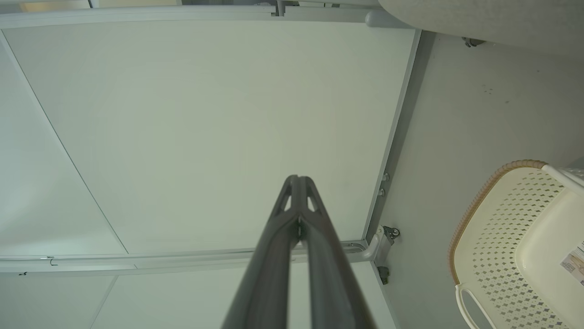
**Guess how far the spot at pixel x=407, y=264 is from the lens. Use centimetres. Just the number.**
88

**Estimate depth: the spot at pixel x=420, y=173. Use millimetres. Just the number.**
772

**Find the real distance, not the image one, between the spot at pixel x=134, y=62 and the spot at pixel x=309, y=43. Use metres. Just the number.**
0.52

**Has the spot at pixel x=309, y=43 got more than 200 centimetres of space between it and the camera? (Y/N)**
N

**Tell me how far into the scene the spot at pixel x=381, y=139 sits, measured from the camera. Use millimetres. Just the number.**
836

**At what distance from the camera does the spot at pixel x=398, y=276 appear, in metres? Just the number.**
0.94

